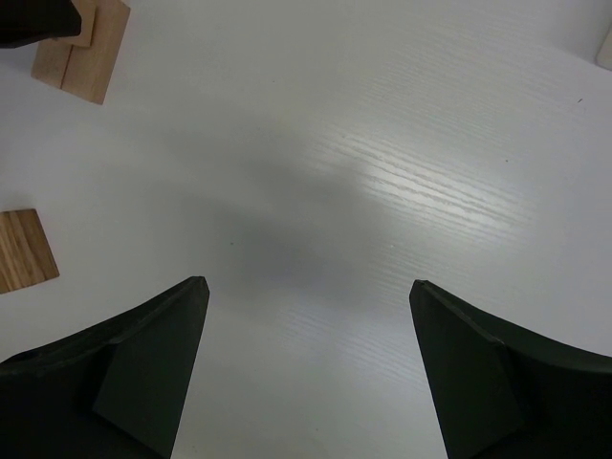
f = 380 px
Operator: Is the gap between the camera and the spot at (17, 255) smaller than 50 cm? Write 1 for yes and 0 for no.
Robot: 1
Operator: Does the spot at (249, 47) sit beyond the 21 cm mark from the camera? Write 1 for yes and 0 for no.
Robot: 1
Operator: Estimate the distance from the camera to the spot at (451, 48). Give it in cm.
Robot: 25.9 cm.
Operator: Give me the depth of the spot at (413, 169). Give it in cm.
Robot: 27.4 cm.
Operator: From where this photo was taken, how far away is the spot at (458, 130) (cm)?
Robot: 26.7 cm.
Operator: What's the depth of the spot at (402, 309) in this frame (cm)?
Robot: 29.0 cm.
